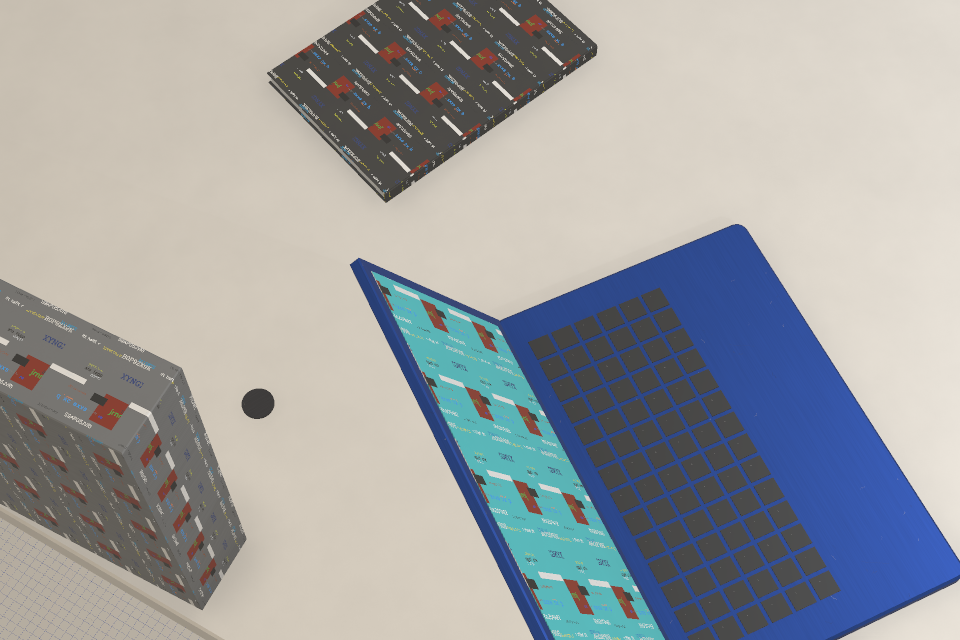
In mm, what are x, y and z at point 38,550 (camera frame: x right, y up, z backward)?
(-496, -259, -1720)

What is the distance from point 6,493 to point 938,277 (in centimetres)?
70.8

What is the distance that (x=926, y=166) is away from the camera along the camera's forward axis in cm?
123.0

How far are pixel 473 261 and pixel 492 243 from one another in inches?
0.87

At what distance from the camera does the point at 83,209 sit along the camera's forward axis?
120.8cm

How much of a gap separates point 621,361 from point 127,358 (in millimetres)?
418

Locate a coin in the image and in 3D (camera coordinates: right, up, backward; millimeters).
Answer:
[258, 403], at (-163, -62, -1127)

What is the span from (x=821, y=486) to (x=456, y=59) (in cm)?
45.9

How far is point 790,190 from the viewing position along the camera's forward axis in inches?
47.98

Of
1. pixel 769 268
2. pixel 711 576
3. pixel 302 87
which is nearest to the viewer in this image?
pixel 711 576

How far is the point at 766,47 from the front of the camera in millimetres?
1286

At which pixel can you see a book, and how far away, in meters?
[426, 79], 1.253 meters

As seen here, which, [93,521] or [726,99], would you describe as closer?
[93,521]

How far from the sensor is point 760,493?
1083mm

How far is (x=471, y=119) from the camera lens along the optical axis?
1.234 meters

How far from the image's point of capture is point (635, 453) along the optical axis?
1.098m

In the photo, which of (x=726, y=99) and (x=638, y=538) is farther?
(x=726, y=99)

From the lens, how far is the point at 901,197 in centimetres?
121.6

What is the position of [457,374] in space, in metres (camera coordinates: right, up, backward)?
(-0.015, -0.036, -1.003)
